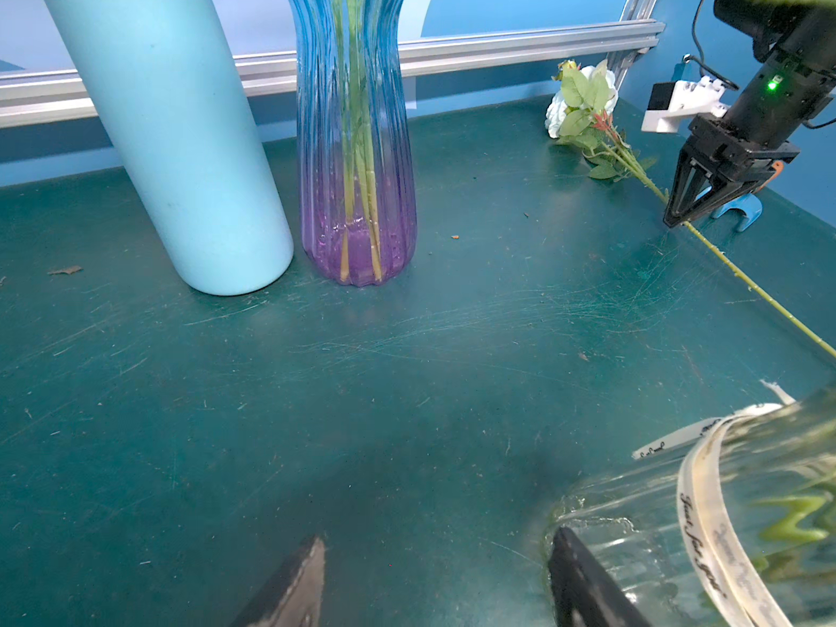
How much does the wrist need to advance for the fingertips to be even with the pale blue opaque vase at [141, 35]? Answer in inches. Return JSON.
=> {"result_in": 6.1}
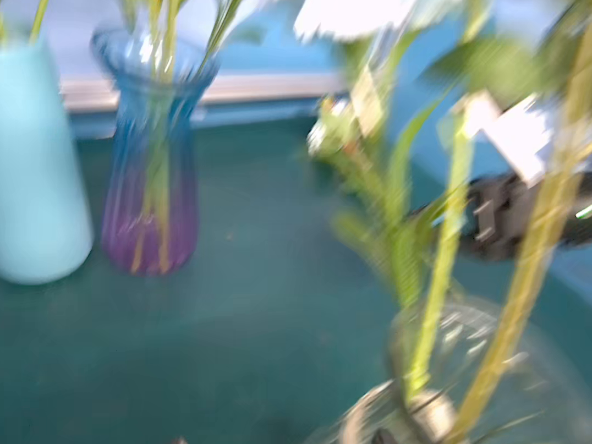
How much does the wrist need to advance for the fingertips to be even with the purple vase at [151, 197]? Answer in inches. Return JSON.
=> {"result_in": 10.2}
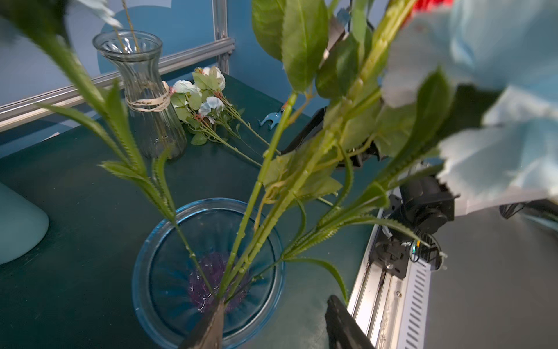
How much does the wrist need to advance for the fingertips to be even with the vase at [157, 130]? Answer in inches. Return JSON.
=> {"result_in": 13.2}
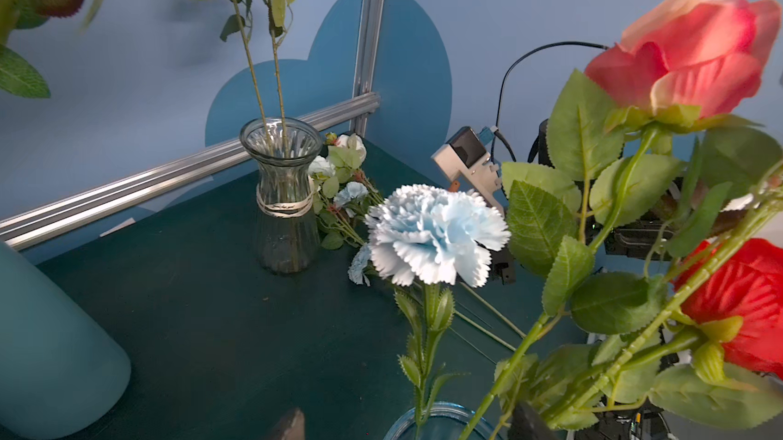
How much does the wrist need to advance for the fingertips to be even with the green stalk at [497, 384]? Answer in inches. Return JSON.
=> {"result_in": 3.4}
